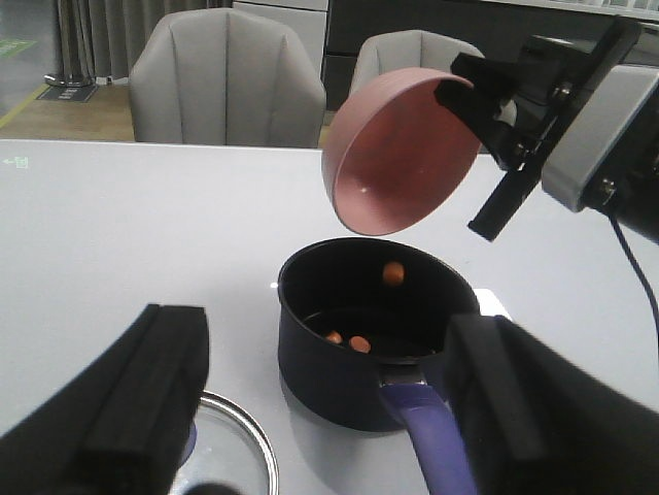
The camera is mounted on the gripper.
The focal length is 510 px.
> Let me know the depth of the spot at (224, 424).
Around 15.7in.
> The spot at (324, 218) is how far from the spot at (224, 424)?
Around 14.4in.
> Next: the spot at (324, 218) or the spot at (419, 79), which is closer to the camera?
The spot at (419, 79).
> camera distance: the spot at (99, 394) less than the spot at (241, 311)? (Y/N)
Y.
